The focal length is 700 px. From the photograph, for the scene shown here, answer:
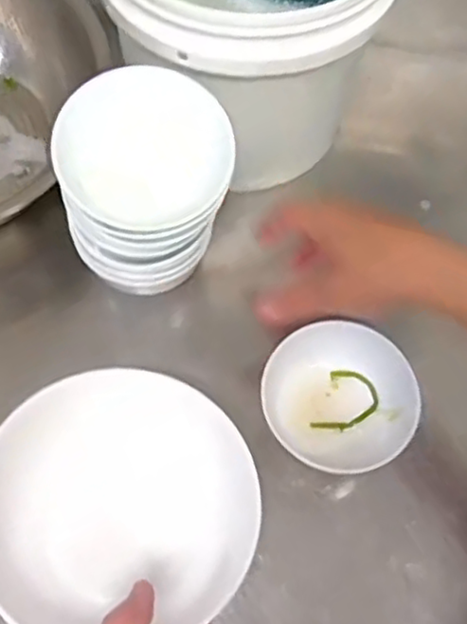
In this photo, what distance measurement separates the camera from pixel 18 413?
0.46 meters

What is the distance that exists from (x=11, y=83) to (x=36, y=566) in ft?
1.39

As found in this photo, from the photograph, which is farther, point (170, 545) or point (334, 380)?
point (334, 380)

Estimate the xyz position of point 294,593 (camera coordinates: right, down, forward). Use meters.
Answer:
(0.041, 0.191, 0.489)

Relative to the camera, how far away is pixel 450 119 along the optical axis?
0.69 metres

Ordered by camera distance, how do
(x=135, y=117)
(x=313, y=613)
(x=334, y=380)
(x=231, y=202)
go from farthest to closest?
(x=231, y=202)
(x=334, y=380)
(x=313, y=613)
(x=135, y=117)

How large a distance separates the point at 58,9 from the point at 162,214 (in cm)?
24.8

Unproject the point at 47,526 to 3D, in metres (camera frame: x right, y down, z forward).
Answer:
(-0.121, 0.140, 0.456)

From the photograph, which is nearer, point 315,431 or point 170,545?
point 170,545

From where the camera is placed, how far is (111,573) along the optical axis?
0.46 metres

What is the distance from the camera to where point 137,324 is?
0.62 m

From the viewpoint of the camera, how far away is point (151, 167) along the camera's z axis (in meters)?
0.44

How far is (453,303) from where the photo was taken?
0.42 m

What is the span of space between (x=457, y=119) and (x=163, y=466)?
455mm

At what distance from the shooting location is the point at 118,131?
435mm

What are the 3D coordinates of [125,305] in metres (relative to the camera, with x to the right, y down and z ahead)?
(-0.096, -0.006, 0.618)

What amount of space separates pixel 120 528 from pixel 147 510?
0.02 m

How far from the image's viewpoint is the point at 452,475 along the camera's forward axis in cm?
52.0

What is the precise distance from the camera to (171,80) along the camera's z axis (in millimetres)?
424

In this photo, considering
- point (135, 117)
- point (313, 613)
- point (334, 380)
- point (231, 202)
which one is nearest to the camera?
point (135, 117)

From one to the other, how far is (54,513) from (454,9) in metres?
0.60

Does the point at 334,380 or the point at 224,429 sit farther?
the point at 334,380

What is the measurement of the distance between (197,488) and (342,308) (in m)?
0.15
